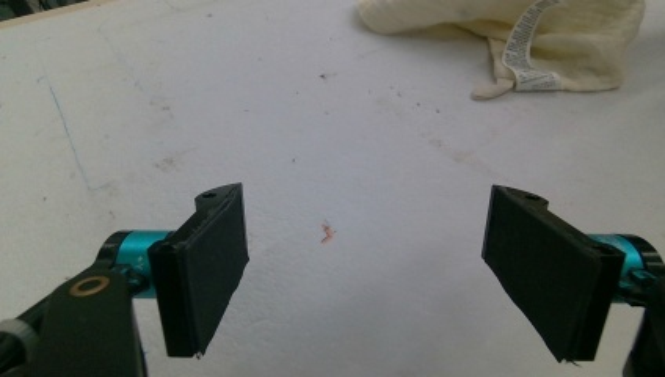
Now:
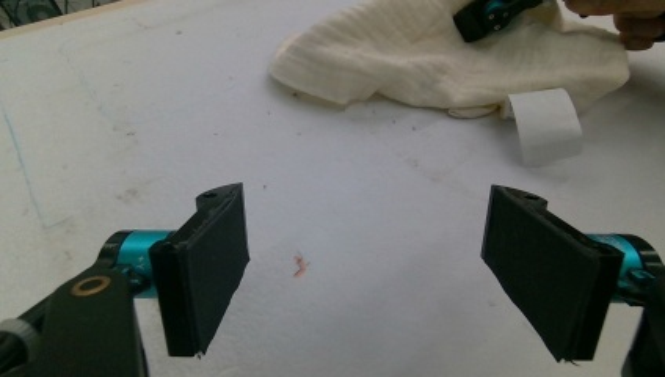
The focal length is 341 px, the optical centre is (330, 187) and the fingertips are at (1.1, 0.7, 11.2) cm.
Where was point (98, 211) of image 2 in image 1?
[138, 177]
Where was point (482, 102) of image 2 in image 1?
[505, 85]
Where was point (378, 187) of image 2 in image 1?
[402, 165]
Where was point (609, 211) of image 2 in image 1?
[632, 197]
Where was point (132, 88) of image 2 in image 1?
[166, 66]
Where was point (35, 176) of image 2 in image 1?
[79, 144]
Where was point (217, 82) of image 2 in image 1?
[247, 62]
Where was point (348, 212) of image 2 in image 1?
[373, 187]
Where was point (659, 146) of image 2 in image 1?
out of view
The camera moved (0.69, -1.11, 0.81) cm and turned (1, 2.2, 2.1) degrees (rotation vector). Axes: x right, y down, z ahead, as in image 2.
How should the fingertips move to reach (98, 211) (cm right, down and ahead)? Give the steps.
Same point in image 1: (138, 177)
Lens distortion: small
Without the rotation = (138, 177) rotated by (-1, -2.2, -2.1) degrees = (120, 190)
Parallax in x = 120 - 98 = 22 px
Pixels from centre = 120 - 330 = -210 px
Depth = (focal length * move right - pixels from centre * move ahead) / parallax = (341 * 0.69 - (-210) * 0.81) / 22 = (235.29 - (-170.1)) / 22 = 405.39 / 22 = 18.4 cm
Right of the camera ~ -12.7 cm
Down from the camera ~ 1.3 cm
Offset = (right, down, depth) - fingertips = (-12.7, 1.3, 18.4) - (1.1, 0.7, 11.2) = (-13.8, 0.6, 7.2) cm
If I closed now, would that point be between the fingertips? no
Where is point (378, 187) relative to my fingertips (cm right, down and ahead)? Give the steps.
Same point in image 1: (402, 165)
Lens distortion: small
Without the rotation = (402, 165) rotated by (-1, -2.2, -2.1) degrees = (388, 169)
Parallax in y = 169 - 187 = -18 px
Pixels from centre = 169 - 187 = -18 px
Depth = (focal length * move down - pixels from centre * move ahead) / parallax = (341 * (-1.11) - (-18) * 0.81) / (-18) = (-378.51 - (-14.58)) / (-18) = -363.93 / (-18) = 20.2 cm
Right of the camera = (x - centre x) * depth / focal length = (378 - 330) * 20.2 / 341 = 2.8 cm
Down from the camera = (y - centre y) * depth / focal length = (187 - 187) * 20.2 / 341 = 0.0 cm
Offset = (right, down, depth) - fingertips = (2.8, 0.0, 20.2) - (1.1, 0.7, 11.2) = (1.7, -0.7, 9.0) cm
If I closed now, would that point be between the fingertips? no
